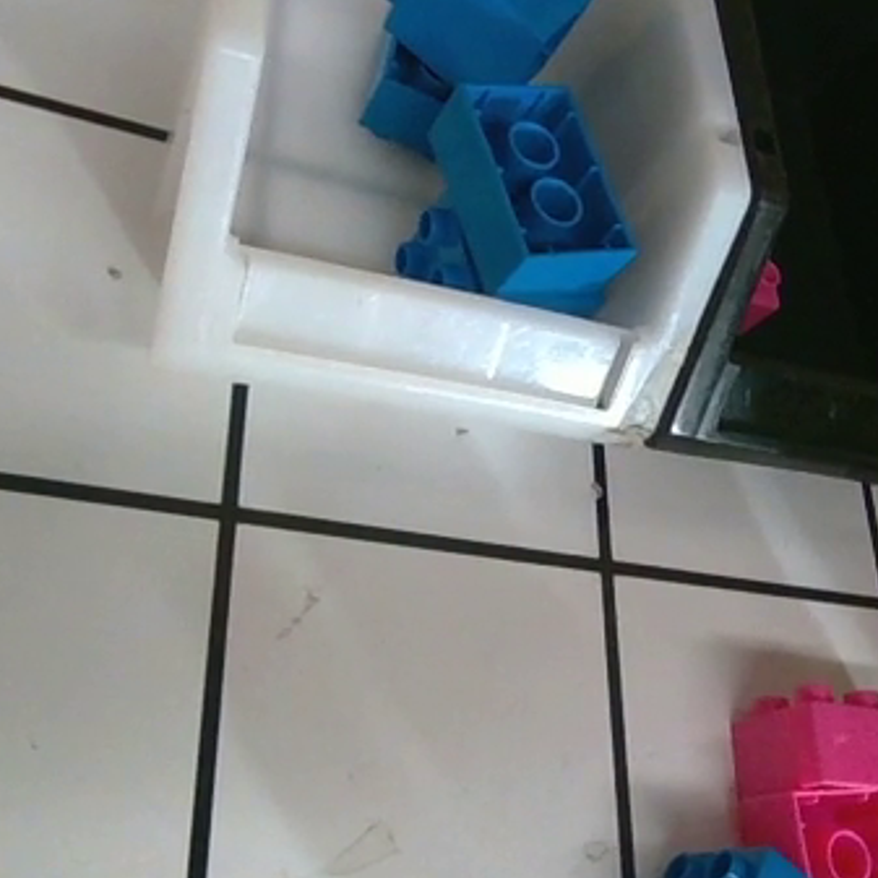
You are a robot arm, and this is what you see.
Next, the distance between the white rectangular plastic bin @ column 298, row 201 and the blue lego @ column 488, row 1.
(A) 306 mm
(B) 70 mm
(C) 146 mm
B
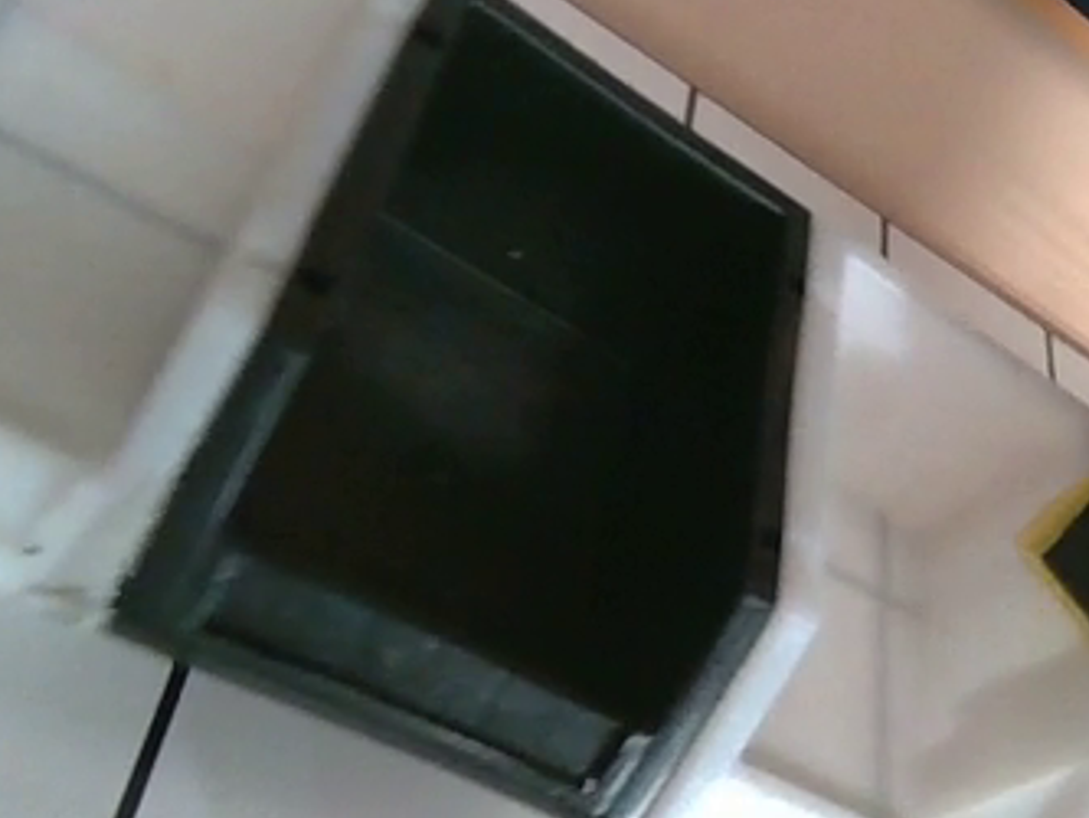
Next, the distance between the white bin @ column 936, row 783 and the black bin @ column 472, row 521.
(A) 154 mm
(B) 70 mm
A
